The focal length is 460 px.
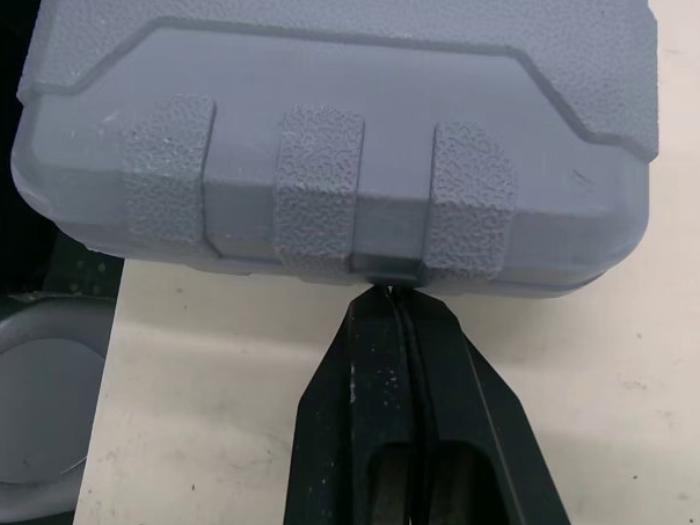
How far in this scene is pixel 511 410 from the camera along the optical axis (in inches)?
2.44

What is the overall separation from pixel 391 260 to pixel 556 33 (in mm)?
48

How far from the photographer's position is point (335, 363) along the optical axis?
69 mm

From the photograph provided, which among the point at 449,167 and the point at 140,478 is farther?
the point at 140,478

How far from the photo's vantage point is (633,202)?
70mm

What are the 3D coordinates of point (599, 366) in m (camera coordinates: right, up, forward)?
(0.060, -0.025, 0.107)

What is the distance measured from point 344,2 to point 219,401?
0.305ft

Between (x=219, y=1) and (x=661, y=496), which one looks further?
(x=661, y=496)

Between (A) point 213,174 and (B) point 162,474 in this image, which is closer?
(A) point 213,174

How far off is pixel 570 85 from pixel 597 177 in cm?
1.6

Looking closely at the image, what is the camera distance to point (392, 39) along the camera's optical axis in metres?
0.07

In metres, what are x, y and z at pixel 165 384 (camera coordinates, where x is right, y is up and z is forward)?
(-0.047, -0.031, 0.115)

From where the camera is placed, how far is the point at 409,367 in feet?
0.22

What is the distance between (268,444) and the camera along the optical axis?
111mm

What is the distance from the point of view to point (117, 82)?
0.08 m

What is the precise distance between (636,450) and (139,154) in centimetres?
12.3

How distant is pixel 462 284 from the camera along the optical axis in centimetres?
8.2

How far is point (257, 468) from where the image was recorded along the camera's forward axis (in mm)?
110

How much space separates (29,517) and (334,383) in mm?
194

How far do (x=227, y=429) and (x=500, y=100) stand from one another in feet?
0.31

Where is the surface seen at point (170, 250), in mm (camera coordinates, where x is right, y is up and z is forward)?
(-33, 2, 83)
